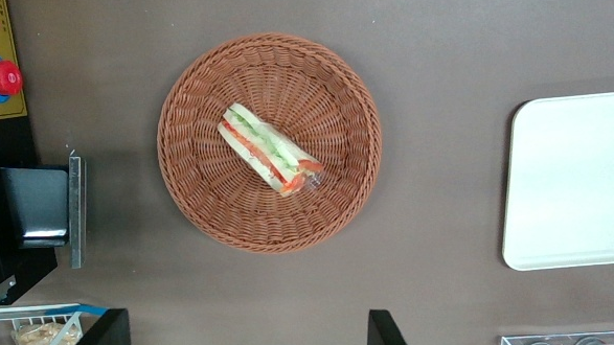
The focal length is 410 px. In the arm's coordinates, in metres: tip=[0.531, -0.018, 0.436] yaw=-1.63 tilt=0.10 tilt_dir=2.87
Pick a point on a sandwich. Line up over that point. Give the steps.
Sandwich: pixel (266, 150)
Spot straight below the gripper: (276, 156)
Error right in the picture ≈ -0.012 m
Error up in the picture ≈ 0.005 m
Picture right, in the arm's axes = (cos(yaw), sin(yaw)) = (cos(-1.63), sin(-1.63)) = (-0.059, -0.998)
Picture up, in the arm's axes = (-sin(yaw), cos(yaw)) = (0.998, -0.059)
Move = error right × picture right + error up × picture up = -0.012 × (-0.059, -0.998) + 0.005 × (0.998, -0.059) = (0.006, 0.012) m
Goal = tip + move = (0.531, -0.018) + (0.006, 0.012) = (0.537, -0.006) m
Length of the move = √(0.006² + 0.012²) = 0.013 m
Already lined up (within 0.02 m)? 0.013 < 0.02, so yes
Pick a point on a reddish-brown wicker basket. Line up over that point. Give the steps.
Reddish-brown wicker basket: pixel (347, 198)
Spot straight below the gripper: (276, 156)
Error right in the picture ≈ 0.097 m
Error up in the picture ≈ -0.073 m
Picture right, in the arm's axes = (cos(yaw), sin(yaw)) = (cos(-1.63), sin(-1.63)) = (-0.059, -0.998)
Picture up, in the arm's axes = (-sin(yaw), cos(yaw)) = (0.998, -0.059)
Move = error right × picture right + error up × picture up = 0.097 × (-0.059, -0.998) + (-0.073) × (0.998, -0.059) = (-0.079, -0.092) m
Goal = tip + move = (0.531, -0.018) + (-0.079, -0.092) = (0.452, -0.110) m
Length of the move = √((-0.079)² + (-0.092)²) = 0.121 m
Already lined up (within 0.02 m)? 0.121 ≥ 0.02, so no
